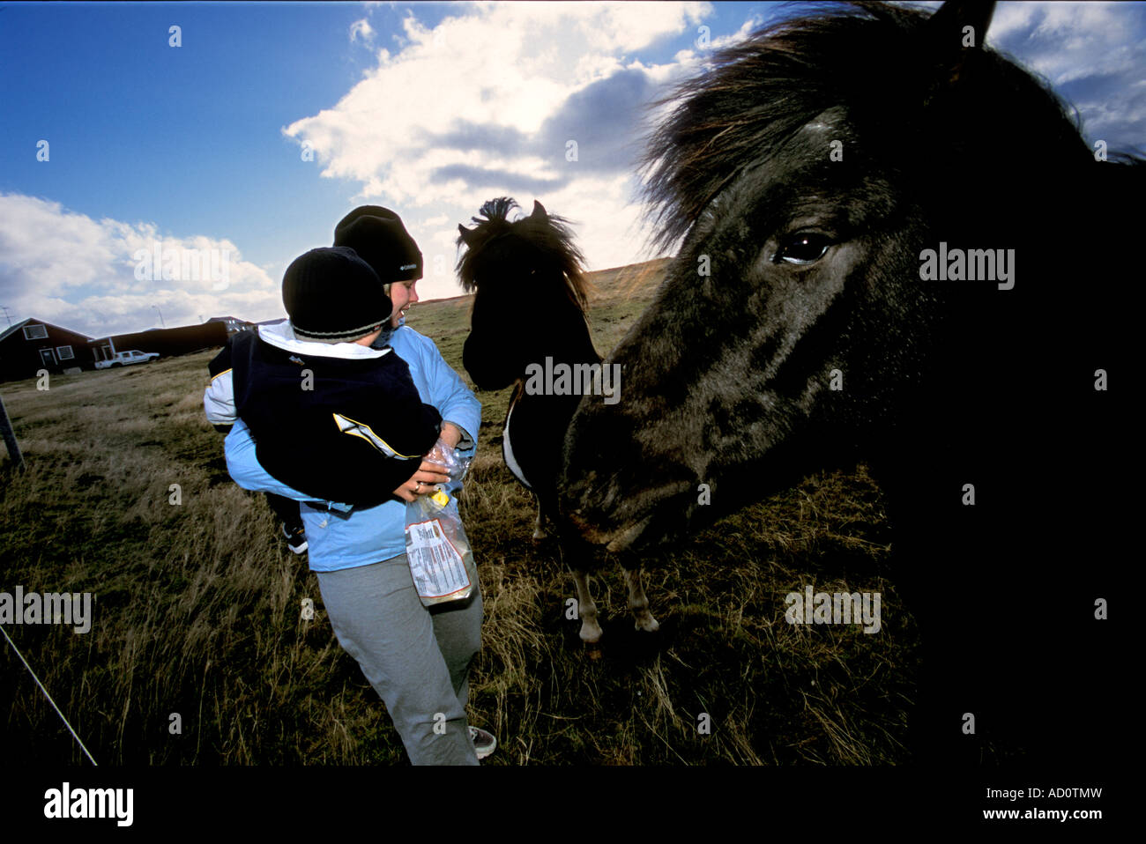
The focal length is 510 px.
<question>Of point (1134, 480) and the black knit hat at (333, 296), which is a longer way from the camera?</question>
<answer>The black knit hat at (333, 296)</answer>
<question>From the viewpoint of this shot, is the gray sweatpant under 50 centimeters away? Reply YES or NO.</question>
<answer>NO</answer>
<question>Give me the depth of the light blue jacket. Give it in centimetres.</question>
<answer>128.4 centimeters</answer>
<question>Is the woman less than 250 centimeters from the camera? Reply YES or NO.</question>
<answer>YES</answer>
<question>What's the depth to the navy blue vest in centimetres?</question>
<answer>113.0 centimeters</answer>
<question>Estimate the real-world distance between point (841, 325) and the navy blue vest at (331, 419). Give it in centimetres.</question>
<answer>110.5 centimeters</answer>
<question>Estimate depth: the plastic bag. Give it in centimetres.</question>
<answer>123.8 centimeters</answer>
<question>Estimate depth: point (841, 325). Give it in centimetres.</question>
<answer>103.7 centimeters</answer>
